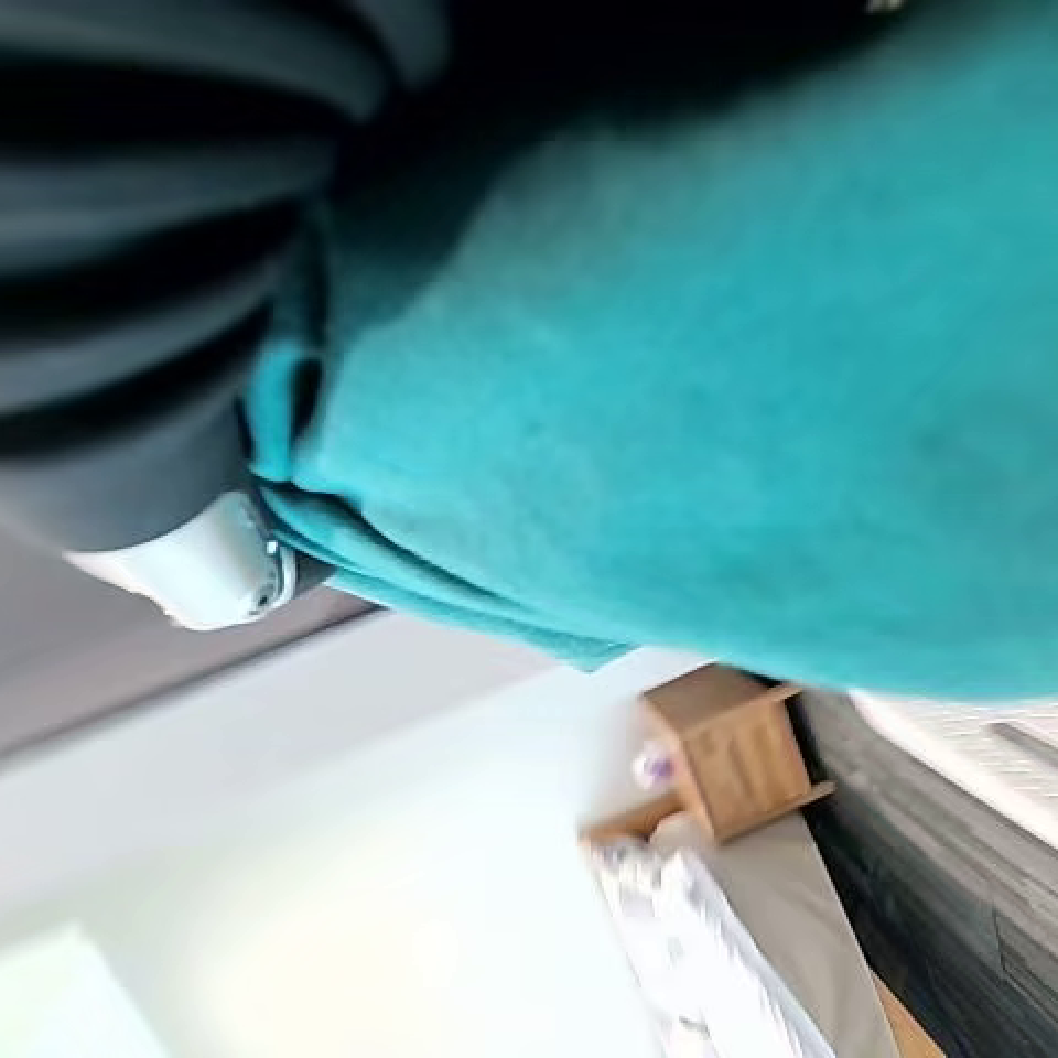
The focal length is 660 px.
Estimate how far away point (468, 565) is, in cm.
8.3
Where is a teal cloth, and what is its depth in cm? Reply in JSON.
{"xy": [796, 375], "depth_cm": 5.3}
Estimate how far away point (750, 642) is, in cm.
7.0
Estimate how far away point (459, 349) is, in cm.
6.5
